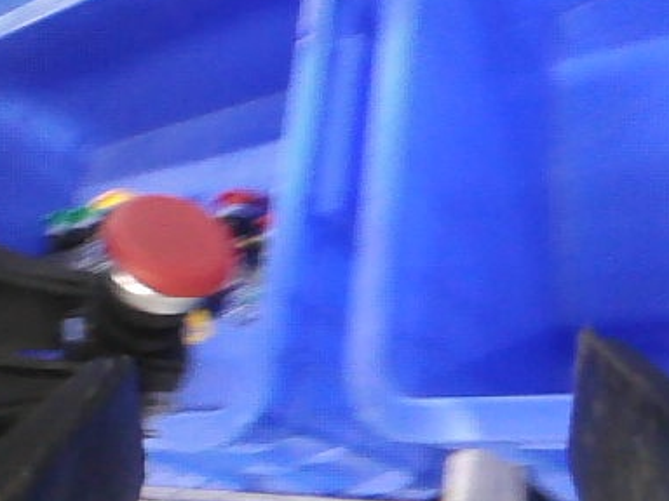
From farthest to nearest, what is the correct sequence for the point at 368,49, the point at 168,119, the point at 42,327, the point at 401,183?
1. the point at 168,119
2. the point at 368,49
3. the point at 401,183
4. the point at 42,327

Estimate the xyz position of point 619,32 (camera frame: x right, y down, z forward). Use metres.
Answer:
(0.174, -0.133, 0.515)

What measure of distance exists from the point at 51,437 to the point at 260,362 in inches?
10.47

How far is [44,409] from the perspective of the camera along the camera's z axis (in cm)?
9.9

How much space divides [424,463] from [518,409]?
17.4cm

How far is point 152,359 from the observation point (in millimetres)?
256

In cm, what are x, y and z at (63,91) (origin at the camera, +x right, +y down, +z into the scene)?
(-23.1, -13.6, 72.4)

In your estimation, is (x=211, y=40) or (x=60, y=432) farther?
(x=211, y=40)

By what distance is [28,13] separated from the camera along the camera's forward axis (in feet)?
2.126

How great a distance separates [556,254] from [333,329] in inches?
6.06

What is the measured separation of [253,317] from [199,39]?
21.4 cm

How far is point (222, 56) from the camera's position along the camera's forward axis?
25.37 inches

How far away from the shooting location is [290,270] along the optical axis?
0.371 m

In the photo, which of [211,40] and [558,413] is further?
[211,40]

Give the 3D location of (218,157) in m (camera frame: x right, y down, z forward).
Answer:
(-0.095, -0.076, 0.697)

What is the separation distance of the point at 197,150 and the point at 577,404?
0.628m

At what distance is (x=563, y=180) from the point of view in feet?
1.634

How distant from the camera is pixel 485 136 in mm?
431

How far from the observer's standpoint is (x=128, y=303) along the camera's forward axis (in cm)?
24.0

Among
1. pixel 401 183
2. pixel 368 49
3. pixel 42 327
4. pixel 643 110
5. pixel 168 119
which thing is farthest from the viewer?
pixel 168 119

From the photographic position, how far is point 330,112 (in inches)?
16.29

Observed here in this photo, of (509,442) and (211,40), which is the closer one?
(509,442)

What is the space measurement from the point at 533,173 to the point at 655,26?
0.123 m
